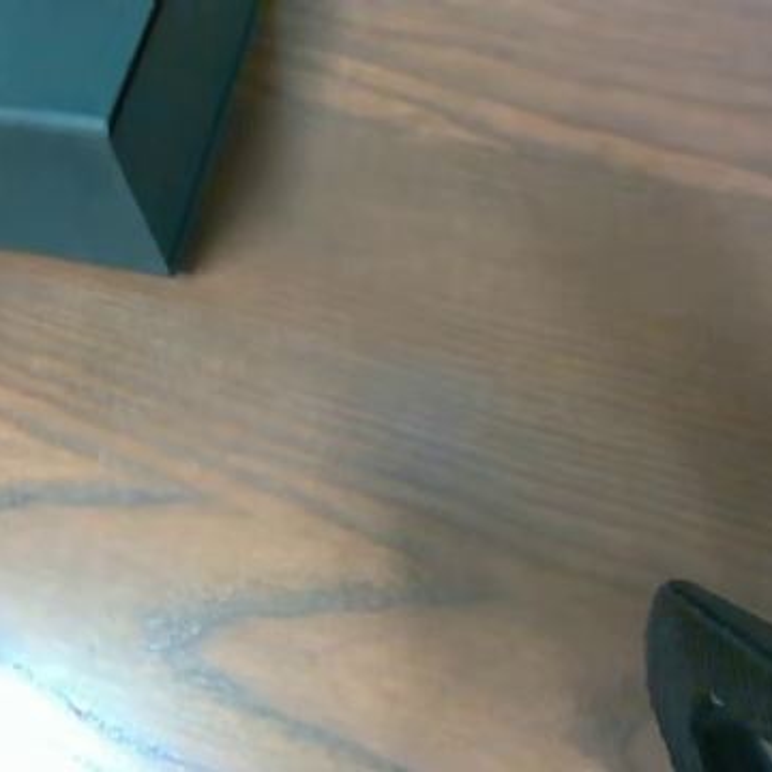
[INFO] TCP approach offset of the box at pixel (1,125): 140 millimeters
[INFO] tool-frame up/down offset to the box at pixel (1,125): 56 millimeters up
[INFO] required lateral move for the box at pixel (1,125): left
